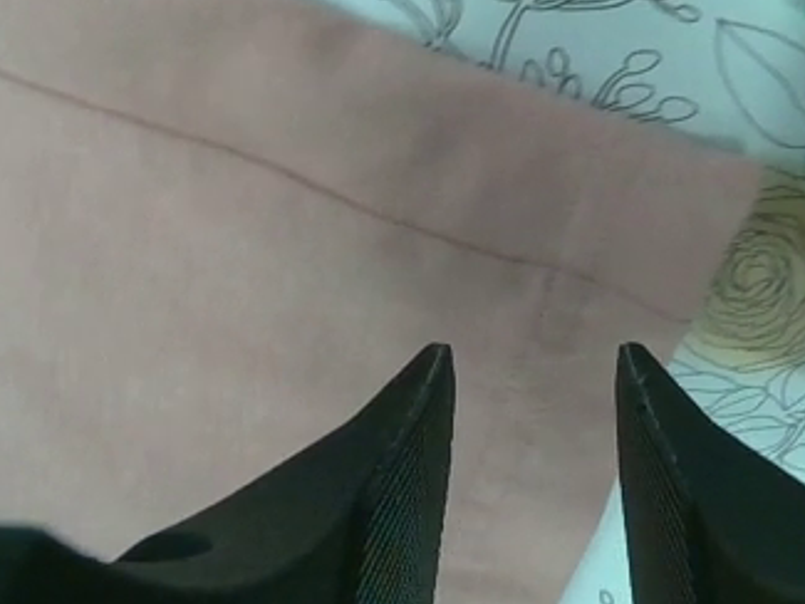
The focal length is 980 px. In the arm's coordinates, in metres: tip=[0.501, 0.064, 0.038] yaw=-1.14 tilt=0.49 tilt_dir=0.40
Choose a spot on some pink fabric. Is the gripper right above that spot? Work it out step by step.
Pink fabric: pixel (102, 226)
Spot straight below the gripper: (531, 300)
Error right in the image ≈ -0.073 m
Error up in the image ≈ 0.015 m
Image right, in the arm's axes = (cos(yaw), sin(yaw)) = (cos(-1.14), sin(-1.14)) = (0.418, -0.909)
Image up, in the arm's axes = (-sin(yaw), cos(yaw)) = (0.909, 0.418)
Move = error right * image right + error up * image up = -0.073 * (0.418, -0.909) + 0.015 * (0.909, 0.418) = (-0.017, 0.073) m
Target = tip + move = (0.501, 0.064) + (-0.017, 0.073) = (0.484, 0.137) m
Length of the move = sqrt((-0.017)^2 + 0.073^2) = 0.075 m
Lined up (within 0.02 m)? 0.075 >= 0.02, so no
